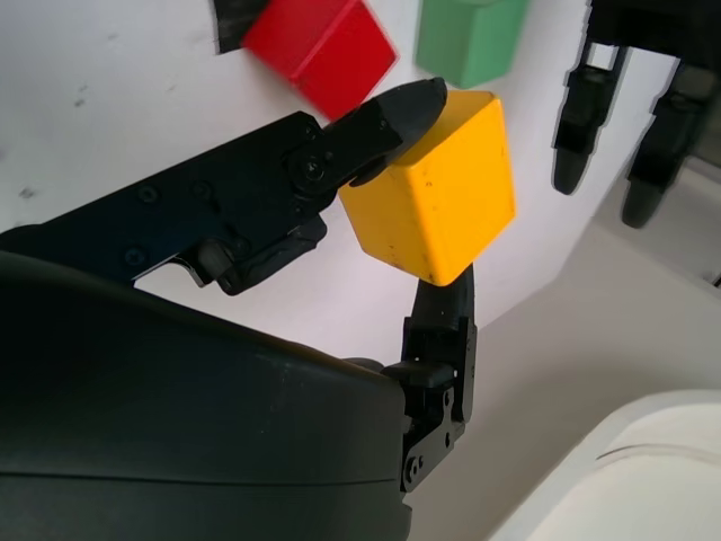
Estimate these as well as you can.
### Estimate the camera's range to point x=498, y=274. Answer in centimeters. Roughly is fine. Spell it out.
seventy-three centimetres

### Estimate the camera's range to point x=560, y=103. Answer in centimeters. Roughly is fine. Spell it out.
forty-nine centimetres

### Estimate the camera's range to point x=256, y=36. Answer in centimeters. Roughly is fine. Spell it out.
twenty-one centimetres

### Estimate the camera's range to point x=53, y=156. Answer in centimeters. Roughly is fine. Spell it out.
twenty centimetres

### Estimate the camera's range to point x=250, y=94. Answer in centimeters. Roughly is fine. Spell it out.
twenty-four centimetres

